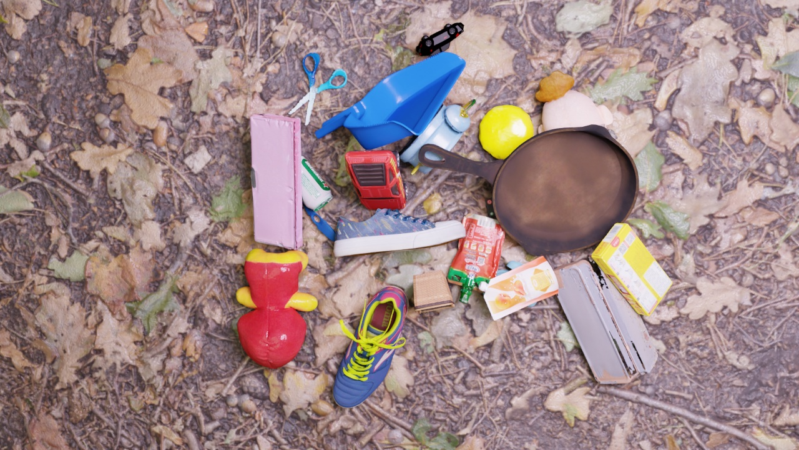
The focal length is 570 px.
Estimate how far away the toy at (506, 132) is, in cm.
98.4
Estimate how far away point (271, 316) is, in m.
0.98
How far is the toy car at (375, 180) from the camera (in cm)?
94.8
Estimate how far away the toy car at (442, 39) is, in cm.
98.9
